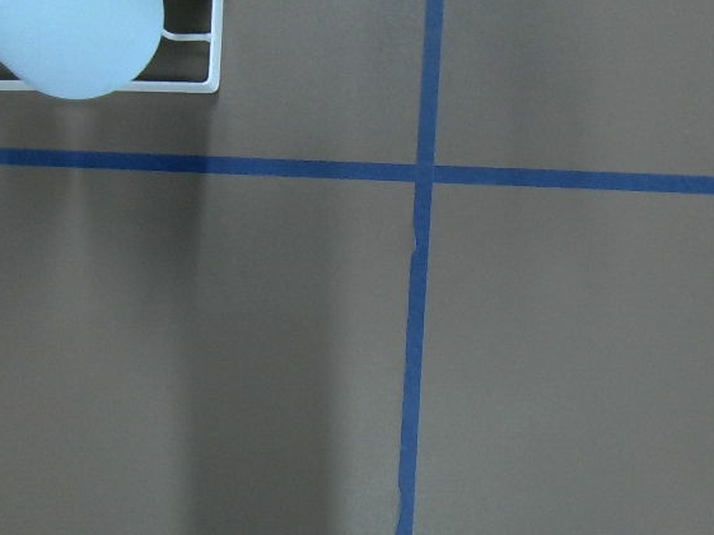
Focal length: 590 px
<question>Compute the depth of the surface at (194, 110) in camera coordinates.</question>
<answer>34.2 centimeters</answer>
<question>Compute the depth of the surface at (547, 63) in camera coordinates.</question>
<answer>32.6 centimeters</answer>
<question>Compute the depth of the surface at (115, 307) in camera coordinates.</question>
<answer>34.7 centimeters</answer>
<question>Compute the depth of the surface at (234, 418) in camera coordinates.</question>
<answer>34.2 centimeters</answer>
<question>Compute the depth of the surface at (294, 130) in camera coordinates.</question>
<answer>33.8 centimeters</answer>
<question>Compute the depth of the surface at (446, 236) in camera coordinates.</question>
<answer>33.1 centimeters</answer>
